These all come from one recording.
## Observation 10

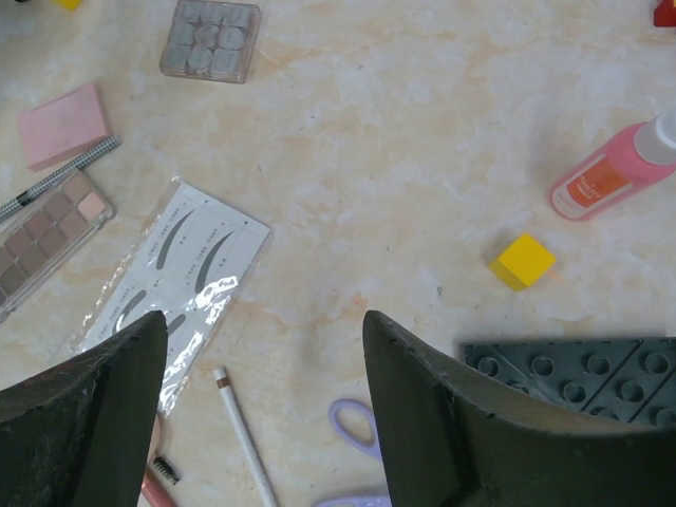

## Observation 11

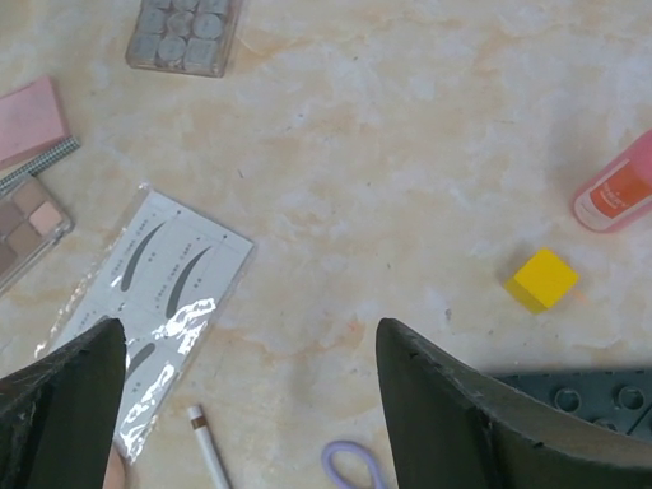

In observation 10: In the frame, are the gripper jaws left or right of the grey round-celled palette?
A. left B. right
B
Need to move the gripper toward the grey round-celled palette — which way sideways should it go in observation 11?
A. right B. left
B
